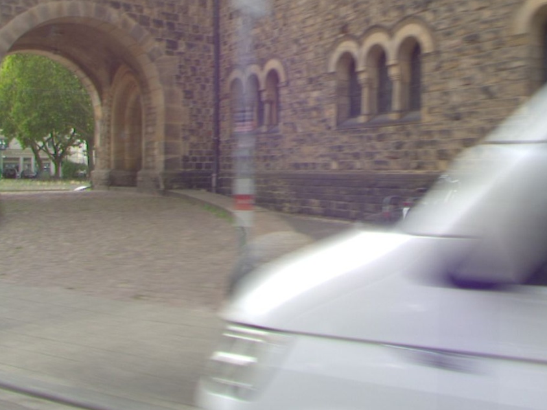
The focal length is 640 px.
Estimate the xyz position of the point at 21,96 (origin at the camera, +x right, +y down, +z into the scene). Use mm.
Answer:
(-25009, -10611, 65995)

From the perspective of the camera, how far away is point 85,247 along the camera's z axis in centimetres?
1084

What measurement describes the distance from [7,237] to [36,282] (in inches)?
150

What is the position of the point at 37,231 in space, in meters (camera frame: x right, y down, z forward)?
(-4.32, 0.44, 12.31)

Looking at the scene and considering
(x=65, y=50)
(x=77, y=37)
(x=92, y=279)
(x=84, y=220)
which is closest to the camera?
(x=92, y=279)

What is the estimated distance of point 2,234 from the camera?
1198cm

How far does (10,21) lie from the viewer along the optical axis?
1666 centimetres

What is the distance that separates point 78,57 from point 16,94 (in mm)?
48089

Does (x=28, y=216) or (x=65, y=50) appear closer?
(x=28, y=216)

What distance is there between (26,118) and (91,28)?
160ft

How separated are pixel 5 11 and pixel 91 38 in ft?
13.6

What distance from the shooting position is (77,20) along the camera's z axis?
18042 mm

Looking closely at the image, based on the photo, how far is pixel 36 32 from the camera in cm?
2028

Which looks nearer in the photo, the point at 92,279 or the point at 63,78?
the point at 92,279

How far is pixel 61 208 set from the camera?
1535 cm

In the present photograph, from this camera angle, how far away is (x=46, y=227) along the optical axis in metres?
12.8

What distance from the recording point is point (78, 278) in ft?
28.7

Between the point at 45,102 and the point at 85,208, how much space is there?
54.2m

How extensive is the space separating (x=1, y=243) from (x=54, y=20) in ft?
27.1

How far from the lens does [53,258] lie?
33.0ft

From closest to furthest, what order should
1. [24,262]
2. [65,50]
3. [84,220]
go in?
[24,262]
[84,220]
[65,50]

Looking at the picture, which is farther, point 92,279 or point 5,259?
point 5,259

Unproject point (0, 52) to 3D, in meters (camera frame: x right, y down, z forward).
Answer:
(-6.82, -3.74, 16.60)
